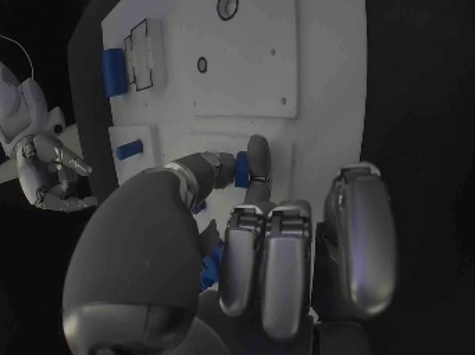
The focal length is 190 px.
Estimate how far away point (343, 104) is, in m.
0.113
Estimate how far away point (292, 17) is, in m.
0.109
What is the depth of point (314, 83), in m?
0.122
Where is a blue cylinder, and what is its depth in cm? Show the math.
Position in the image: (114, 75)
Endpoints: (111, 48), (117, 94)
Apparent span = √((117 - 111)² + (94 - 48)²) = 46 px
Real span ≈ 5.8 cm
Depth = focal length · real span / apparent span = 190 · 5.8 / 46 = 24.0 cm
